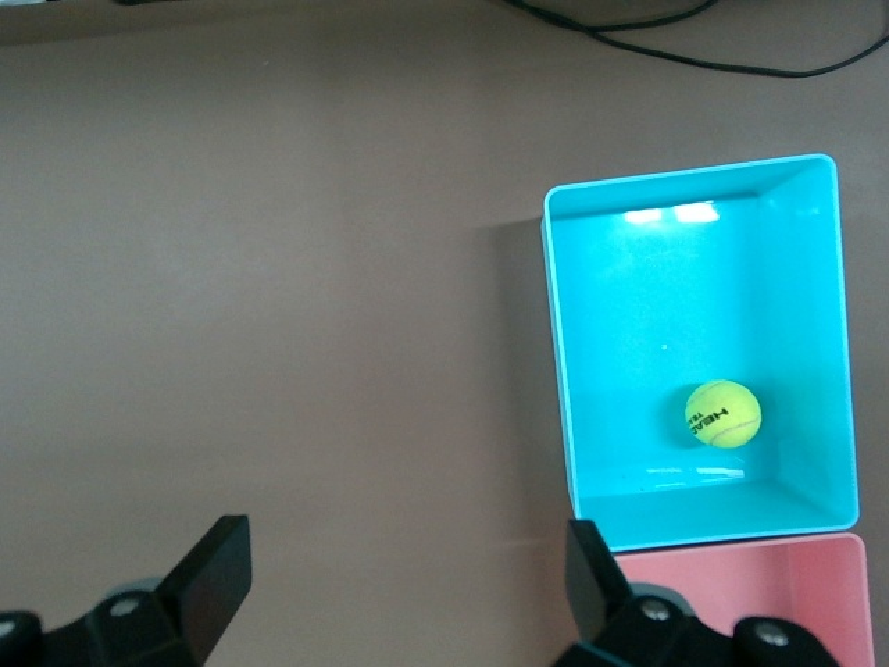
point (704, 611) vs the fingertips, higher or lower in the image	lower
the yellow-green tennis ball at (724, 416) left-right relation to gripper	right
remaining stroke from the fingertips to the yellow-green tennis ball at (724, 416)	322 millimetres
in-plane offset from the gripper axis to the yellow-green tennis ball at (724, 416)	268 millimetres right; 52 millimetres down
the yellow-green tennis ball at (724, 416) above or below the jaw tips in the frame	above
